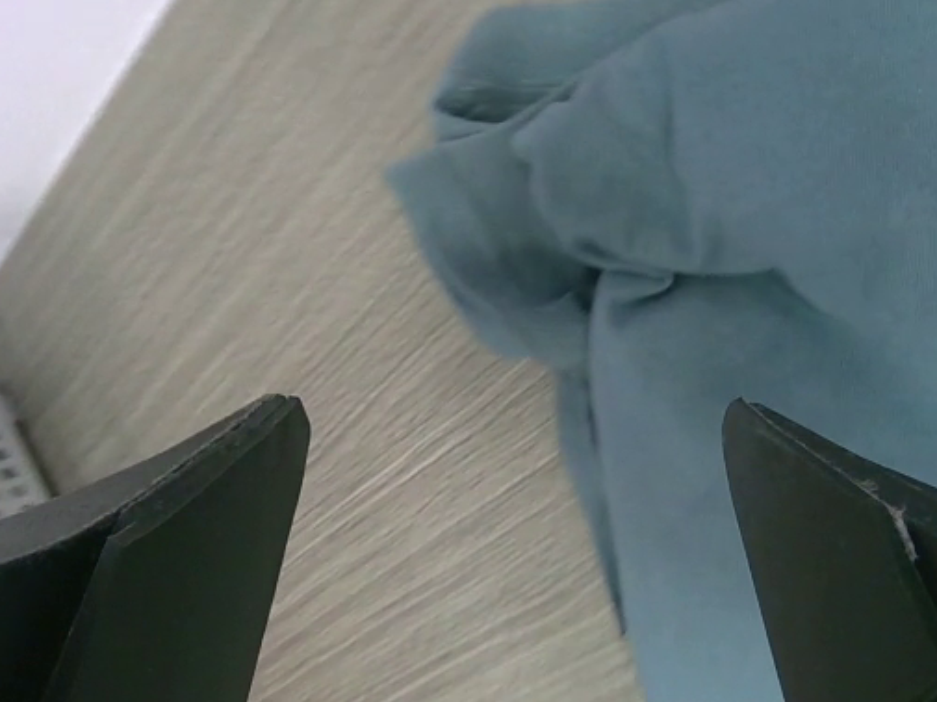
You're trying to reach the blue-grey cloth at pixel [802, 175]. Move left or right? right
What forward distance along the approach axis separates the fingertips from the blue-grey cloth at pixel [802, 175]? approx. 52 millimetres
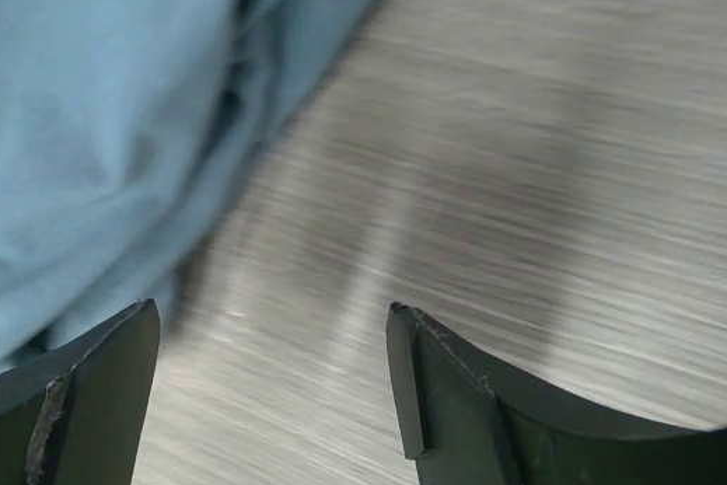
You're trying to reach the blue-grey cloth at pixel [65, 89]. Move left or right? left
What forward distance along the approach axis separates the fingertips from the blue-grey cloth at pixel [65, 89]? approx. 54 millimetres
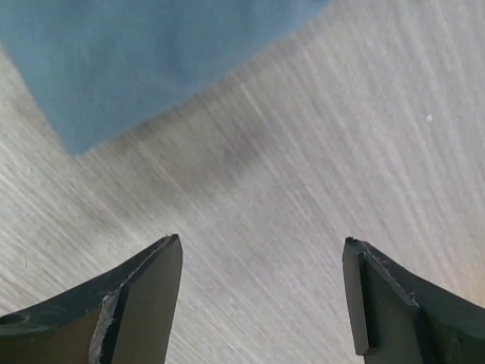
You're trying to reach the blue-grey cloth at pixel [114, 32]. Move left or right? left
What forward distance along the approach axis separates the fingertips from the blue-grey cloth at pixel [114, 32]? approx. 49 millimetres
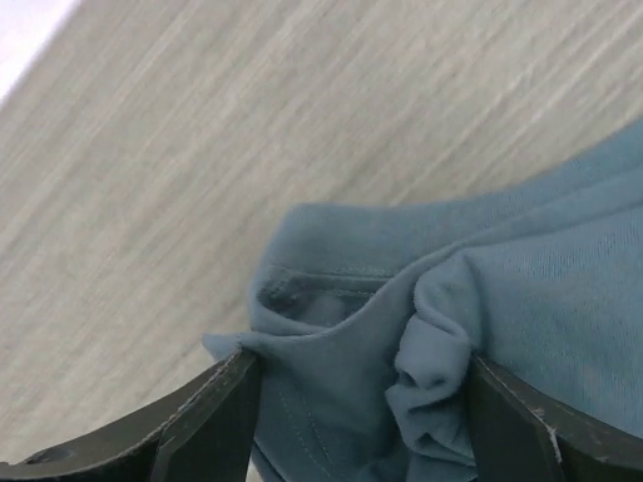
You're trying to reach the blue-grey cloth at pixel [612, 276]. Move left or right? right
What forward distance along the approach axis separates the fingertips from the blue-grey cloth at pixel [612, 276]? approx. 14 millimetres
